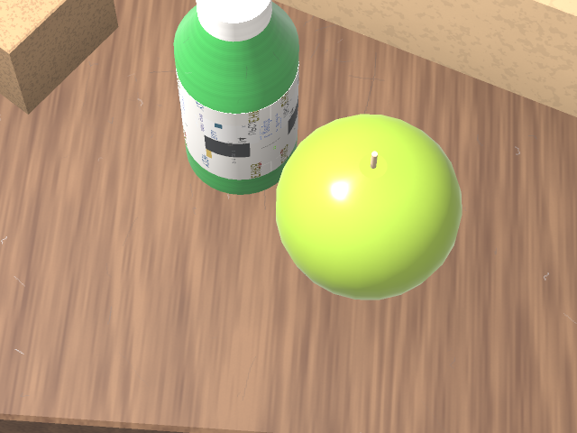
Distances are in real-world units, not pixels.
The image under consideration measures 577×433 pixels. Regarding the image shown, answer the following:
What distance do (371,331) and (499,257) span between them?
69 millimetres

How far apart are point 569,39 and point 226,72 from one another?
0.160 m

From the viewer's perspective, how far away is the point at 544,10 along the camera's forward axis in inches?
24.32

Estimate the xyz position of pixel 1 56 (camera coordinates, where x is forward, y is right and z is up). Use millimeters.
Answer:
(637, -129, 72)

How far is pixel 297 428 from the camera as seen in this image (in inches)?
23.90

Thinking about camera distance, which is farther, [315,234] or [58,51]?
[58,51]

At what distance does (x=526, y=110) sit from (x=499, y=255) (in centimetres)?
7.8

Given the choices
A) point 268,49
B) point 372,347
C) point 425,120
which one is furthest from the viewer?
point 425,120

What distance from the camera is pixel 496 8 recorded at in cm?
63.2

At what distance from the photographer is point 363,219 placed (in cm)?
57.5

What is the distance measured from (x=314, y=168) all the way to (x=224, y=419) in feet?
0.379

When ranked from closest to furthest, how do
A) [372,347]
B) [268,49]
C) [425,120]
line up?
[268,49] → [372,347] → [425,120]

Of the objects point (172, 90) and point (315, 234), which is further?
point (172, 90)

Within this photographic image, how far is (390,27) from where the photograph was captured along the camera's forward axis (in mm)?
681

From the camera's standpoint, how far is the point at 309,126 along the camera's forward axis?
673mm

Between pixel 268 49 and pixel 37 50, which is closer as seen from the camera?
pixel 268 49

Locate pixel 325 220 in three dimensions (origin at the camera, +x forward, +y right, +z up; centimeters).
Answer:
(57.9, 1.5, -0.2)

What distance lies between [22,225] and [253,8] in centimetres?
16.7

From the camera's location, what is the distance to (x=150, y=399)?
0.613 m

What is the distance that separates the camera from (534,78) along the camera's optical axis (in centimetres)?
66.5

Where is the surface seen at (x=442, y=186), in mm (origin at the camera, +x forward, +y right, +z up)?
(588, 64, 12)

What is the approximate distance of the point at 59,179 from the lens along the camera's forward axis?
660 mm

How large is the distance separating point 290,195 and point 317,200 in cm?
1.6
